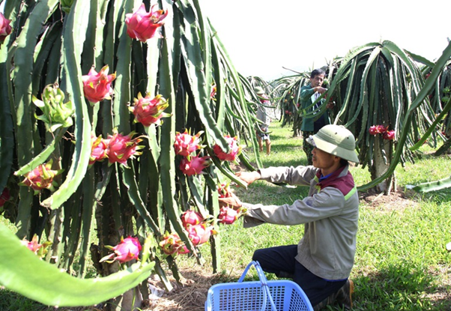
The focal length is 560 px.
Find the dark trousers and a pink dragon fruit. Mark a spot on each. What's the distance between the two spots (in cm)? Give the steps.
Dark trousers: pixel (296, 272), depth ≈ 314.8 cm
Pink dragon fruit: pixel (123, 250), depth ≈ 223.4 cm
Difference in the image plane ≈ 85.0 cm
Depth difference = 314.8 - 223.4 = 91.4 cm
Straight-line distance = √(difference in the image plane² + depth difference²) = √(85.0² + 91.4²) = 124.8 cm
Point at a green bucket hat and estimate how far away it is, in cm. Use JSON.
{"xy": [336, 142], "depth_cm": 300.4}
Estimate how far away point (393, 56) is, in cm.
466.7
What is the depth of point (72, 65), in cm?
207.9
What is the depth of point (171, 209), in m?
2.313
